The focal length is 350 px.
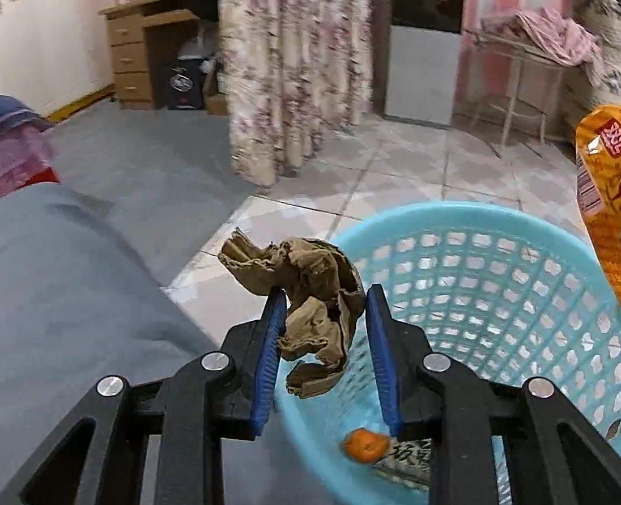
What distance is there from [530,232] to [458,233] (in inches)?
2.53

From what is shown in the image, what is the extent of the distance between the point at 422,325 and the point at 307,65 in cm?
100.2

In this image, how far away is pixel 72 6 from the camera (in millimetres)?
1691

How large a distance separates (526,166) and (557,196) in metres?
0.244

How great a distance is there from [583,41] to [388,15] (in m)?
0.972

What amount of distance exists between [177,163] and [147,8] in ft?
3.669

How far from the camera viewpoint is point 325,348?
0.107 metres

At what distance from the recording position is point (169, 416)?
0.207 feet

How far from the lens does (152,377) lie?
171 mm

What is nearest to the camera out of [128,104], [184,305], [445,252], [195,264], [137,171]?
[445,252]

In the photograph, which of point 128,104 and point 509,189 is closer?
point 509,189

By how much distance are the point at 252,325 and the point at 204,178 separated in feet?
4.226

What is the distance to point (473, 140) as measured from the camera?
151.4 centimetres

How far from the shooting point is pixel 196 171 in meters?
1.334

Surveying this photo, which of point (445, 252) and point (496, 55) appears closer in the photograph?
point (445, 252)

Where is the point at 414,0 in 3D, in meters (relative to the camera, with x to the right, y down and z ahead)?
(0.483, -1.163, 1.274)

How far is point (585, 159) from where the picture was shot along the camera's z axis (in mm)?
141

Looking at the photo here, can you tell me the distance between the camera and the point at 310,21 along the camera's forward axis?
96.9 cm

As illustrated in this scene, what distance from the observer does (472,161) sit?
135.9cm

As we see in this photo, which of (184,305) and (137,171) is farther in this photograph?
(137,171)

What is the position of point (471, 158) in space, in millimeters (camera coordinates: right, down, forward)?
(703, -399, 1378)

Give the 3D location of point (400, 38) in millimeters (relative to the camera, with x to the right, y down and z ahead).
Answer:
(424, -998, 1390)

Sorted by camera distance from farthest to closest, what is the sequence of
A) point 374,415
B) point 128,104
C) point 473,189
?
point 128,104
point 473,189
point 374,415
